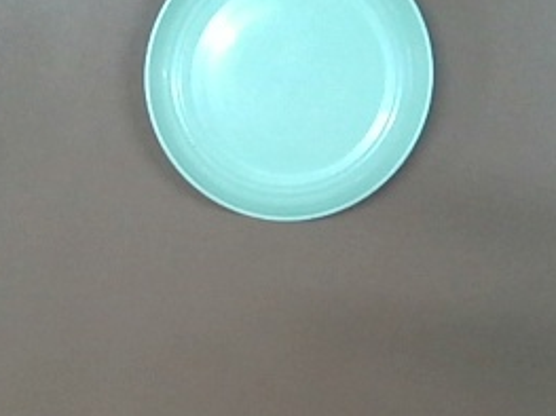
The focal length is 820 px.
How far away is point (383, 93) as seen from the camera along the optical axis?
593 mm

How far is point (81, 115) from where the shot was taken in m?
0.597

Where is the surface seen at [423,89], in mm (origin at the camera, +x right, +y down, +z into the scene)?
(100, -81, 579)

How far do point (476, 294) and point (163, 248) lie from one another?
0.780 ft

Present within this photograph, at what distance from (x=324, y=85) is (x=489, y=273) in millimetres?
187

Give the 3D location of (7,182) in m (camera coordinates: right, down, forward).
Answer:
(-0.204, -0.019, 0.605)

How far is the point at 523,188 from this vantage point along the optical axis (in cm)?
61.3

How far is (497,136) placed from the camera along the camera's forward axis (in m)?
0.607

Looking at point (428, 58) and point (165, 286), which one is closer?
point (428, 58)

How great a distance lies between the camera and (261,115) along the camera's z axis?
594 millimetres

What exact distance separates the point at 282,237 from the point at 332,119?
0.095 meters

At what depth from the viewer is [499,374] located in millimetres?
637

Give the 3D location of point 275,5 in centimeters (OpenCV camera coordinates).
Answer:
(-0.2, -14.2, 58.1)

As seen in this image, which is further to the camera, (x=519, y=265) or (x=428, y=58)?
(x=519, y=265)

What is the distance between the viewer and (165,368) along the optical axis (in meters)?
0.631

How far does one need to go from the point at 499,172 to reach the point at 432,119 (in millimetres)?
63

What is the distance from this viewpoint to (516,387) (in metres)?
0.639

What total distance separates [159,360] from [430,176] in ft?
0.813

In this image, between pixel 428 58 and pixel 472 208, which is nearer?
pixel 428 58

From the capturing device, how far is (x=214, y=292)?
0.622 m

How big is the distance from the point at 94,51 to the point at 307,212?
7.60 inches
